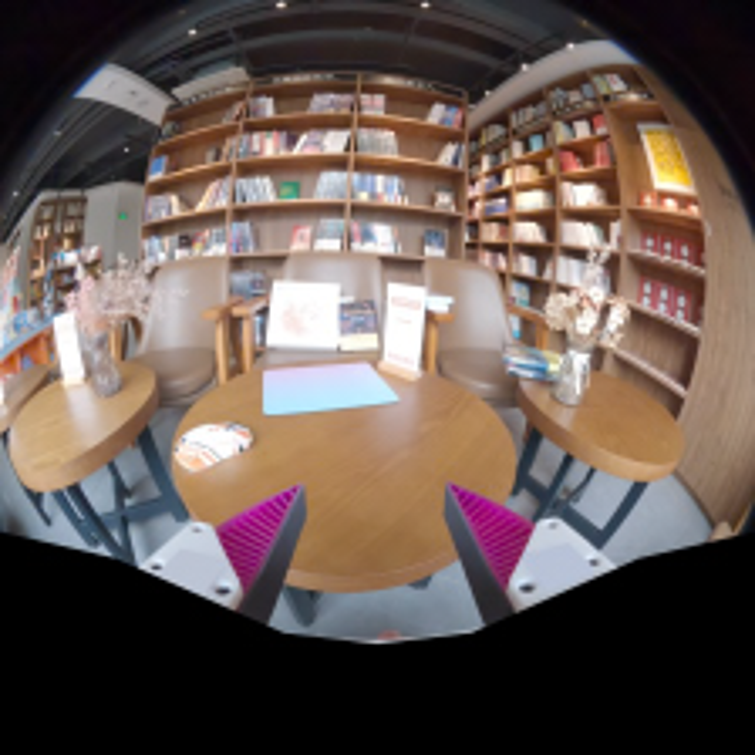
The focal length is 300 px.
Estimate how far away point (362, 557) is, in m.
0.264
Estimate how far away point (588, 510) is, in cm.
86.0
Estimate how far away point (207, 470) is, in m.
0.351
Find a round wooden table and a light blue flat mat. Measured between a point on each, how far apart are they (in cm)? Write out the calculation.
Round wooden table: at (389, 456), depth ≈ 42.5 cm
Light blue flat mat: at (328, 389), depth ≈ 60.5 cm
Difference across the image ≈ 15.0 cm
Depth difference = 60.5 − 42.5 = 18.0 cm
Distance = √(difference across the image² + depth difference²) = √(15.0² + 18.0²) = 23.4 cm
